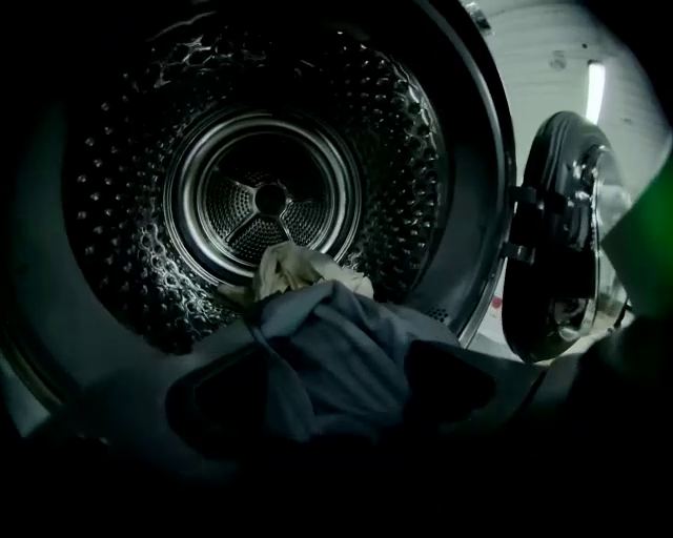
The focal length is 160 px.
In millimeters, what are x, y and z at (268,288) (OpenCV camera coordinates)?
(-157, 47, 344)

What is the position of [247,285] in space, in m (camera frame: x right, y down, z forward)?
(-0.261, 0.050, 0.425)

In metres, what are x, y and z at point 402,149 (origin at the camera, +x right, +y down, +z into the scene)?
(0.148, -0.272, 0.298)

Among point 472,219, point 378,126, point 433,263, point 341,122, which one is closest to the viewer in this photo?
point 472,219

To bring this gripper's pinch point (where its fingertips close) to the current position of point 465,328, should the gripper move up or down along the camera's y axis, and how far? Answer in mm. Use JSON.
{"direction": "down", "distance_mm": 24}

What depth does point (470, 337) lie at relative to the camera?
16.0 centimetres

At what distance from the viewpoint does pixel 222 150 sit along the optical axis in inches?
12.52

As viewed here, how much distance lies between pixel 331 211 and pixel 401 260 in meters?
0.281

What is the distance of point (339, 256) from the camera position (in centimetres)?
54.0

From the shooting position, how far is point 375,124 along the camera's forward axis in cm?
29.7

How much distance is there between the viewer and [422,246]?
12.60 inches

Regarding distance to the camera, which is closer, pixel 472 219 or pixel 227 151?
pixel 472 219

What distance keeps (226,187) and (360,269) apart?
458mm

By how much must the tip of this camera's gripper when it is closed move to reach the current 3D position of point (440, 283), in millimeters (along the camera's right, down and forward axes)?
(123, -34, 72)

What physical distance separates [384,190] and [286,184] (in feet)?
0.944

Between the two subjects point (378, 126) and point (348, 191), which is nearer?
point (378, 126)

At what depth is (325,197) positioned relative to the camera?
489mm

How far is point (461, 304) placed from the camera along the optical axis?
6.07 inches

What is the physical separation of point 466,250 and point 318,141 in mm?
485

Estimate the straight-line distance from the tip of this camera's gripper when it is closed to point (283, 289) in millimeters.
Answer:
277

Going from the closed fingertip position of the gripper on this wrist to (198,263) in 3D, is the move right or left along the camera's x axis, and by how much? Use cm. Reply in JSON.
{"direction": "left", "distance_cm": 38.9}

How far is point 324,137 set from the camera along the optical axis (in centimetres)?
39.7

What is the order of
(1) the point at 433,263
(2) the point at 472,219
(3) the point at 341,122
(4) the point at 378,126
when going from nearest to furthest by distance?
(2) the point at 472,219 → (1) the point at 433,263 → (4) the point at 378,126 → (3) the point at 341,122

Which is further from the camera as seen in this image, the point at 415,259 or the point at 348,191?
the point at 348,191

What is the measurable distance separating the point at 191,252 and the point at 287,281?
284mm

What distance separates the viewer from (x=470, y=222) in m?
0.154

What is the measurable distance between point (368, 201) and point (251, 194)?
0.357 meters
